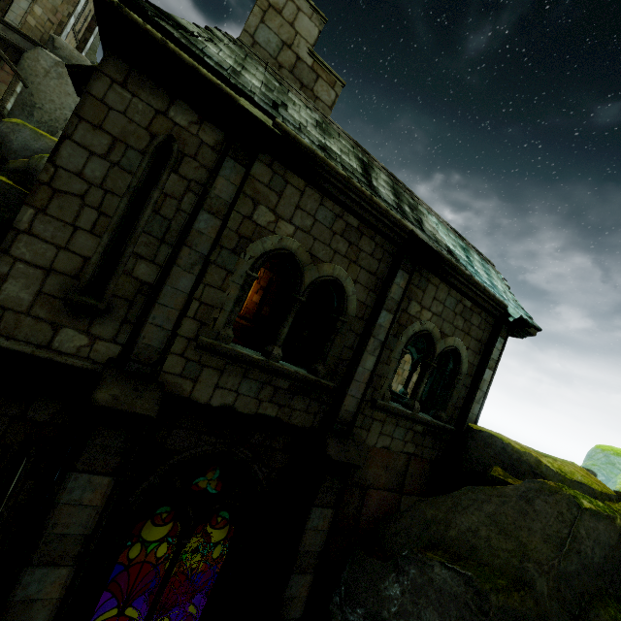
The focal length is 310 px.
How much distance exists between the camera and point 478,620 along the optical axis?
13.9 ft

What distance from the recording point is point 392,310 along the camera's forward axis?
20.6 feet

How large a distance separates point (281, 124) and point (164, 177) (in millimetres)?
1881

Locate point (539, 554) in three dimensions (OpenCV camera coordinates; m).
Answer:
(3.42, 3.63, 4.62)

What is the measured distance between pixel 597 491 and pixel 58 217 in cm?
1048

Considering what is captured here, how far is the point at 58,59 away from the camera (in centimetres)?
1973

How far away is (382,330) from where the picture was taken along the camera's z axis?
6207 mm

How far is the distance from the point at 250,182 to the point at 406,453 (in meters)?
6.62

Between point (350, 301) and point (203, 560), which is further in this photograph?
point (203, 560)

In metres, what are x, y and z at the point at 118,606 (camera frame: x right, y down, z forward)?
(-4.09, 6.33, 6.63)

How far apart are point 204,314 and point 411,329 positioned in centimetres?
436

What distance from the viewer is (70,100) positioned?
20.2 metres

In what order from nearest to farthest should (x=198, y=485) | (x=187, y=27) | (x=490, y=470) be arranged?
(x=187, y=27) → (x=490, y=470) → (x=198, y=485)

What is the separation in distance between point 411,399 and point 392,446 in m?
1.15

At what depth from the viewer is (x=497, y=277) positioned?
9.61 metres

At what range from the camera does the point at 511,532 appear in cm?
501

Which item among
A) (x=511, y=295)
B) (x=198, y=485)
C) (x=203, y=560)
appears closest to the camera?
(x=203, y=560)

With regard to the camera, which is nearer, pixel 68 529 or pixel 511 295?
pixel 68 529

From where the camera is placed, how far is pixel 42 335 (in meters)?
3.94

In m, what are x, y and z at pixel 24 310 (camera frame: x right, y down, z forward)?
(-3.53, 0.01, 3.83)

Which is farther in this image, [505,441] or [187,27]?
[505,441]

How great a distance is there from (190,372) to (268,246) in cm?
229

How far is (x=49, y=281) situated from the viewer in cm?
391
